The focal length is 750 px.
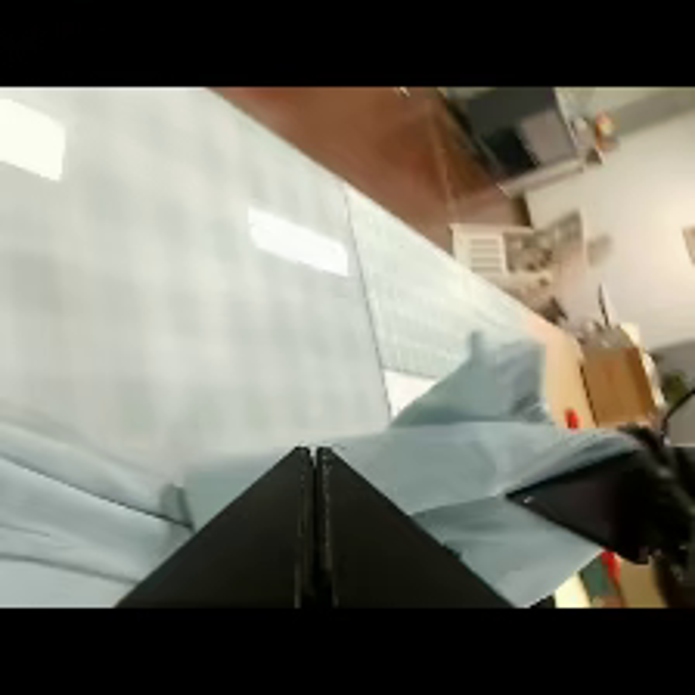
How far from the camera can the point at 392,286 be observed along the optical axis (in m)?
1.090

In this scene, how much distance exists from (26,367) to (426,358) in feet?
2.550

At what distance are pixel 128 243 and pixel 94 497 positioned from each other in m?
0.198

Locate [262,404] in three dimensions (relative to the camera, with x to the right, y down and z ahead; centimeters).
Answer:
(-5.6, 4.1, 68.0)

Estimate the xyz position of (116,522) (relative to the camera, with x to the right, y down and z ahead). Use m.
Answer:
(-0.134, 0.105, 0.482)

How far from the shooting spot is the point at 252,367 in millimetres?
682

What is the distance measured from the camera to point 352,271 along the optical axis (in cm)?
95.9

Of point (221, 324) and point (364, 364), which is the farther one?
point (364, 364)

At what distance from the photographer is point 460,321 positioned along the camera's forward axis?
4.559 ft

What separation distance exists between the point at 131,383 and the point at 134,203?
0.149 metres

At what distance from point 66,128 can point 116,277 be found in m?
0.110

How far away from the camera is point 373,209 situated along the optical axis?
1.104 m

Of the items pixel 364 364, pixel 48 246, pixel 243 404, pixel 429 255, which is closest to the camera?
pixel 48 246

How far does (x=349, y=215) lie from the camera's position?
1.002 metres

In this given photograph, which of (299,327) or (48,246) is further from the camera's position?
(299,327)

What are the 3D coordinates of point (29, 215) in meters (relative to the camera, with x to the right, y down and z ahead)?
(-0.188, -0.093, 0.478)

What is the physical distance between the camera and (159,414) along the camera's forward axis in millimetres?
548

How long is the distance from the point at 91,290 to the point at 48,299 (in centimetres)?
4.3

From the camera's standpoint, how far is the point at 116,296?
536 millimetres

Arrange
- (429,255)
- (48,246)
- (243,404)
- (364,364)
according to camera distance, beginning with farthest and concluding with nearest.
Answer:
(429,255), (364,364), (243,404), (48,246)

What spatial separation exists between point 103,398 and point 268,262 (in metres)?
0.303

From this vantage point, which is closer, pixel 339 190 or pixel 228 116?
pixel 228 116

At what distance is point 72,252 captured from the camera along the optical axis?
1.660 ft
